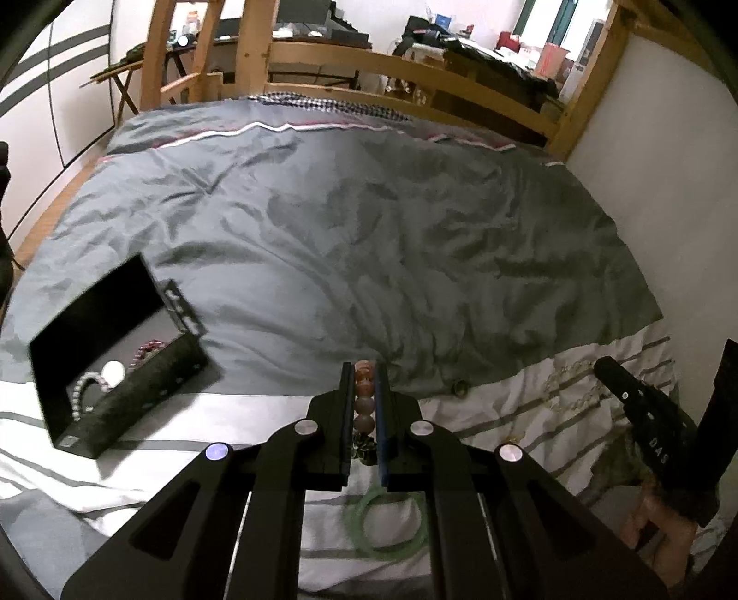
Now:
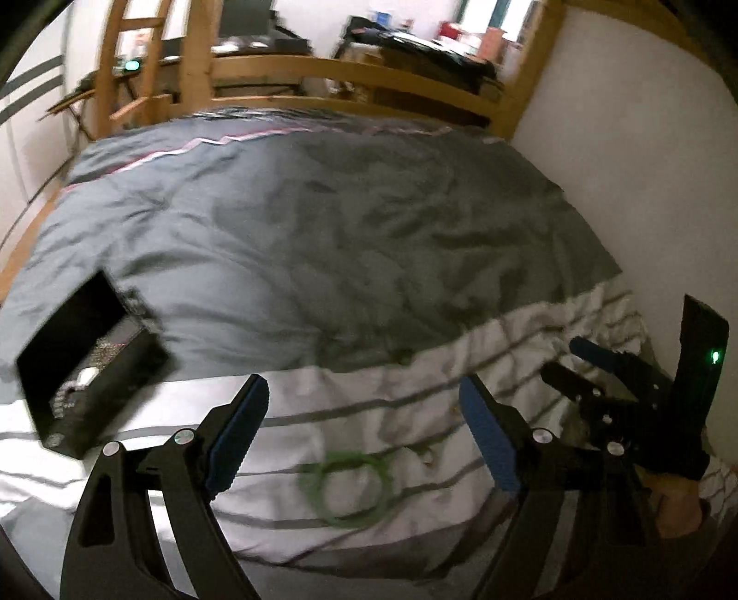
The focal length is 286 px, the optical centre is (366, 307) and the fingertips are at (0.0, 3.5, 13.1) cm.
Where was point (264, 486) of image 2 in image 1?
[309, 516]
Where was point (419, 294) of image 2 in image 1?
[480, 323]
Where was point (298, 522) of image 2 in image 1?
[336, 552]
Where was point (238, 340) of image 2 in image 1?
[288, 356]
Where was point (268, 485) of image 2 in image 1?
[312, 515]
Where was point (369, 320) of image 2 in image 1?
[429, 346]
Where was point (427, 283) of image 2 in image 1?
[488, 311]
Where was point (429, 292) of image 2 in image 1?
[490, 321]
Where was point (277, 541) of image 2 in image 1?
[314, 570]
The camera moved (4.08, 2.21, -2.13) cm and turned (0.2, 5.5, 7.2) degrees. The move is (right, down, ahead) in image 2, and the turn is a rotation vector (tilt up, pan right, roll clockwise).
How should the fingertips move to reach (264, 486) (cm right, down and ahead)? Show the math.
In image 1: (309, 516)
Lens distortion: too large to triangulate
Estimated depth ≈ 19.3 cm
Right of the camera ≈ -8.5 cm
Down from the camera ≈ 14.9 cm
From the fingertips = (right, down, depth) - fingertips = (-8.5, 14.9, 19.3) - (0.0, 3.5, 13.1) = (-8.5, 11.4, 6.2) cm
Would closing now pinch that exact spot? no
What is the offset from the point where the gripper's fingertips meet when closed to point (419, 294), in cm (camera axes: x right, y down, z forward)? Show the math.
In image 1: (480, 323)
Lens distortion: too large to triangulate
Estimated depth ≈ 36.0 cm
Right of the camera = (x - centre x) · depth / focal length = (419 - 366) · 36.0 / 286 = 6.7 cm
Down from the camera = (y - centre y) · depth / focal length = (294 - 307) · 36.0 / 286 = -1.6 cm
From the fingertips = (right, down, depth) - fingertips = (6.7, -1.6, 36.0) - (0.0, 3.5, 13.1) = (6.7, -5.1, 22.9) cm
Would closing now pinch that exact spot? no
